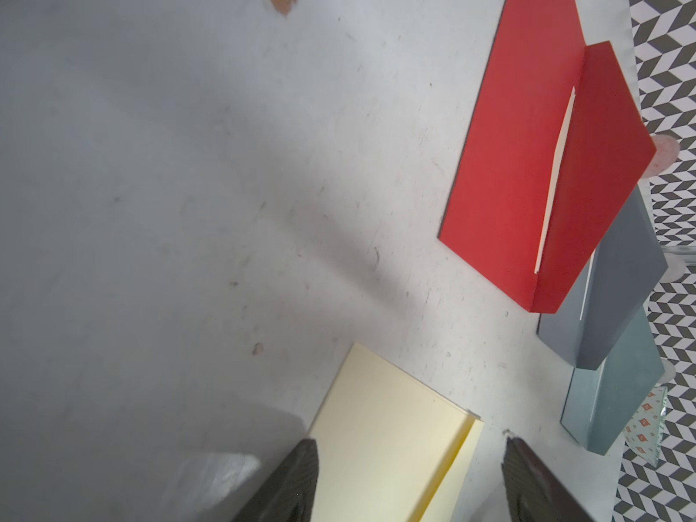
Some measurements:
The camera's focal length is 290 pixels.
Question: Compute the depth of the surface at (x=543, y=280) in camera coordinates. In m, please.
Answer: 0.190 metres.

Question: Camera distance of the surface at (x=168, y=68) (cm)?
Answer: 7.8 centimetres.

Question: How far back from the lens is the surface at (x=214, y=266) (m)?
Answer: 0.083 metres.

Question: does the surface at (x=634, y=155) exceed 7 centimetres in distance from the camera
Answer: Yep.

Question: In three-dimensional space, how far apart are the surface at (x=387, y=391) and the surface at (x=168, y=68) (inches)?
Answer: 4.6 inches.

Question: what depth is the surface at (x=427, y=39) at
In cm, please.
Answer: 12.8 centimetres.

